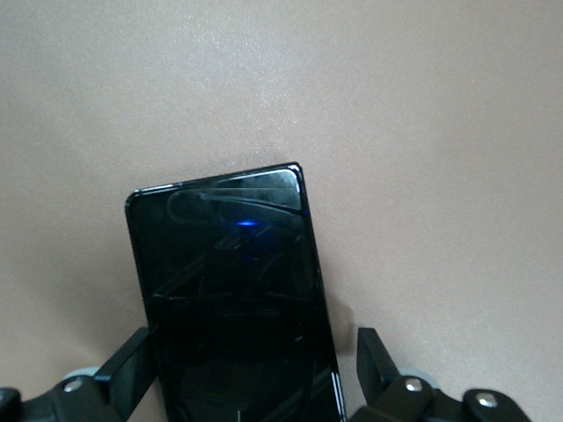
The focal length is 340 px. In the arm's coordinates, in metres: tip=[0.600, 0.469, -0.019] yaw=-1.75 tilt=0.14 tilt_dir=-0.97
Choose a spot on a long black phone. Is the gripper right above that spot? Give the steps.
Long black phone: pixel (234, 290)
Where the gripper would land: (261, 336)
Gap right in the picture ~ -0.011 m
Gap up in the picture ~ 0.032 m
Picture right, in the arm's axes = (cos(yaw), sin(yaw)) = (cos(-1.75), sin(-1.75)) = (-0.178, -0.984)
Picture up, in the arm's axes = (-sin(yaw), cos(yaw)) = (0.984, -0.178)
Move = gap right * picture right + gap up * picture up = -0.011 * (-0.178, -0.984) + 0.032 * (0.984, -0.178) = (0.033, 0.005) m
Goal = tip + move = (0.600, 0.469) + (0.033, 0.005) = (0.633, 0.474) m
Distance to move = sqrt(0.033**2 + 0.005**2) = 0.033 m
Lined up (within 0.02 m)? 0.033 >= 0.02, so no
